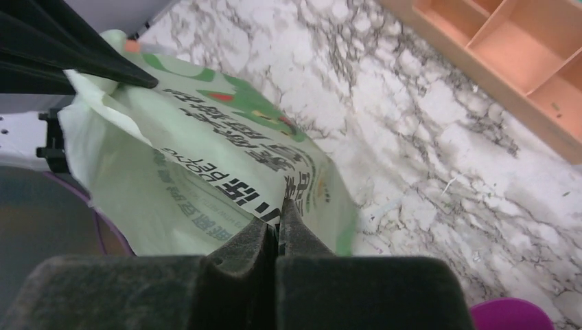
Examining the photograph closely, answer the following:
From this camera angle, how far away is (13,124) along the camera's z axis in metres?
0.34

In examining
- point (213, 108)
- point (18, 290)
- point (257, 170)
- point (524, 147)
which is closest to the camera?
point (257, 170)

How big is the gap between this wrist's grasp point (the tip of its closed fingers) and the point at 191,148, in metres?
0.06

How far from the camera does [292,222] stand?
10.7cm

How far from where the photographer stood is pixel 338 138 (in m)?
0.40

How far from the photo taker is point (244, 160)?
0.15 meters

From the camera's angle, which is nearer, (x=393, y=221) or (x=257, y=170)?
(x=257, y=170)

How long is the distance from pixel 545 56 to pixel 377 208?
238mm

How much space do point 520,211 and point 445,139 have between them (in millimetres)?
107

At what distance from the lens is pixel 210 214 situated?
6.29 inches

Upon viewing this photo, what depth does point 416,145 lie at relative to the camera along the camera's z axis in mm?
361

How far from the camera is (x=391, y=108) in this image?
38.0cm

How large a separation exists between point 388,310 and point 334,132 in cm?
37.7

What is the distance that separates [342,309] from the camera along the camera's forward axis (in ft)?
0.10

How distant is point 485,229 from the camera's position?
1.052ft

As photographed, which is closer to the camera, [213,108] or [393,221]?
[213,108]

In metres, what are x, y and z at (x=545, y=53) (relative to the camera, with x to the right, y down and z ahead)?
(0.267, -0.119, 0.310)

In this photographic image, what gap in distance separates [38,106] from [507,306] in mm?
825

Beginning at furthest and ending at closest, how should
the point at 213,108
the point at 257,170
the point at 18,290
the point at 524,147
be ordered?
the point at 18,290
the point at 524,147
the point at 213,108
the point at 257,170

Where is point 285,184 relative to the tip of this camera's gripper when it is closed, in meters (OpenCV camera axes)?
(0.001, -0.010, 0.002)

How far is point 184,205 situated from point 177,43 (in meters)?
0.46

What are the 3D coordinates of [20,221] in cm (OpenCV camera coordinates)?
(-53.9, 10.7, 58.3)

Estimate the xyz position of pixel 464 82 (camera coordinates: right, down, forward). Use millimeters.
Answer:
(208, -102, 356)

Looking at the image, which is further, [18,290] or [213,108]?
[18,290]

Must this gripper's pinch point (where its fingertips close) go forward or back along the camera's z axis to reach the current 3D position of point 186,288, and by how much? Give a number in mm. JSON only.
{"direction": "back", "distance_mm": 116}

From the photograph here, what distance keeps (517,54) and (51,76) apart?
0.41m

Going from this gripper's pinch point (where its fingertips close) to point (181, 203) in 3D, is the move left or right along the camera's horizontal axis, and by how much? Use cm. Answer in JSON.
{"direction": "left", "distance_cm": 5.5}
